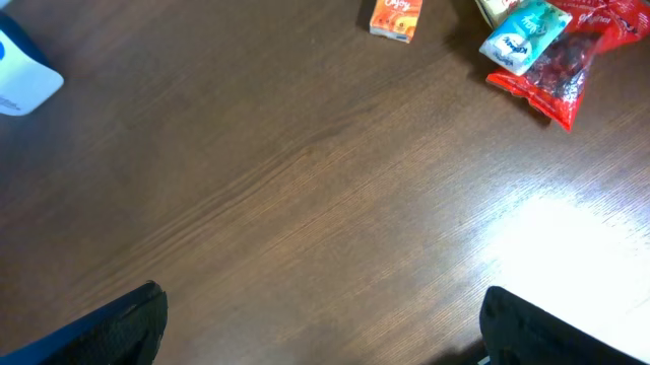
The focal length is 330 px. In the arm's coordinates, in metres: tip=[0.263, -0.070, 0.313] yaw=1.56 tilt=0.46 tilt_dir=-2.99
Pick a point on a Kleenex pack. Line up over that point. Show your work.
Kleenex pack: pixel (535, 23)
Spot straight below the gripper: (342, 216)
Gap right in the image ≈ 0.205 m
Gap up in the image ≈ 0.212 m
Image right, in the arm's axes = (cos(yaw), sin(yaw)) = (cos(1.56), sin(1.56)) = (0.011, 1.000)
Image up, in the arm's axes = (-sin(yaw), cos(yaw)) = (-1.000, 0.011)
Move = gap right * image right + gap up * image up = 0.205 * (0.011, 1.000) + 0.212 * (-1.000, 0.011) = (-0.210, 0.207) m
New position = tip + move = (0.263, -0.070) + (-0.210, 0.207) = (0.053, 0.137) m
Distance to move = sqrt((-0.210)^2 + 0.207^2) = 0.295 m
Lined up before the move (within 0.02 m)? 0.295 >= 0.02, so no
